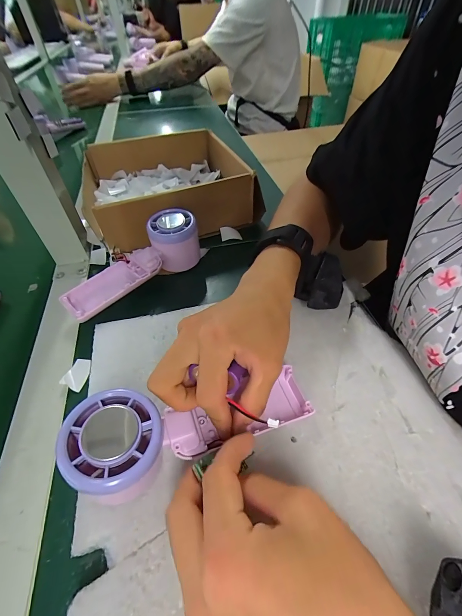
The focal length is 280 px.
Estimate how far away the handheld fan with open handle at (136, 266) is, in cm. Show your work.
Endpoints: (61, 297), (197, 228)
Physical size ≈ 17.3 cm
Size in pixels = sqrt((197 - 61)^2 + (297 - 228)^2) = 153 px
Distance from the camera = focal length * physical size / size in pixels = 280 * 17.3 / 153 = 31.7 cm
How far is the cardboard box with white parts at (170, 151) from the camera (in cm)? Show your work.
Endpoints: (82, 208), (255, 173)
Physical size ≈ 26.7 cm
Size in pixels = sqrt((255 - 82)^2 + (208 - 173)^2) = 177 px
Distance from the camera = focal length * physical size / size in pixels = 280 * 26.7 / 177 = 42.2 cm
